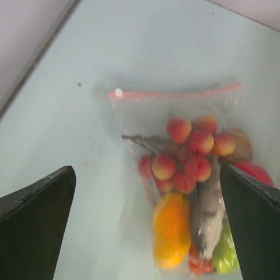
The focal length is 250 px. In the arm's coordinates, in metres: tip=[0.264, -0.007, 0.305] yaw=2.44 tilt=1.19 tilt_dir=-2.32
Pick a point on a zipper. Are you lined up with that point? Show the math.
Zipper: pixel (174, 95)
Where the gripper would land if lowered vertically: (128, 206)
Error right in the picture ~ 0.085 m
Error up in the picture ~ 0.215 m
Picture right, in the arm's axes = (cos(yaw), sin(yaw)) = (cos(2.44), sin(2.44)) = (-0.764, 0.645)
Picture up, in the arm's axes = (-sin(yaw), cos(yaw)) = (-0.645, -0.764)
Move = error right * picture right + error up * picture up = 0.085 * (-0.764, 0.645) + 0.215 * (-0.645, -0.764) = (-0.204, -0.109) m
Target = tip + move = (0.264, -0.007) + (-0.204, -0.109) = (0.060, -0.116) m
Length of the move = sqrt((-0.204)**2 + (-0.109)**2) = 0.231 m
Lined up (within 0.02 m)? 0.231 >= 0.02, so no
